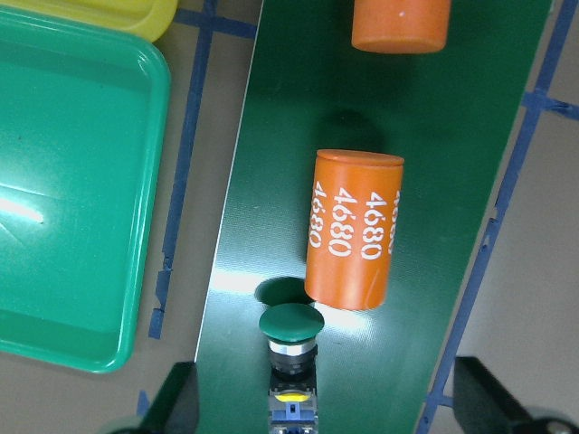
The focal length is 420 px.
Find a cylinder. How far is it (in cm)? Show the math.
Pixel: (353, 231)
Edge pixels: (310, 226), (393, 235)
Size in the image = √((393 − 310)² + (235 − 226)²) = 83 px
Physical size ≈ 4.4 cm
Distance = focal length × physical size ÷ size in the image = 420 × 4.4 ÷ 83 = 22.3 cm
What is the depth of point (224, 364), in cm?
27.2
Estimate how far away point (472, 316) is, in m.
0.333
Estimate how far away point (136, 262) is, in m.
0.304
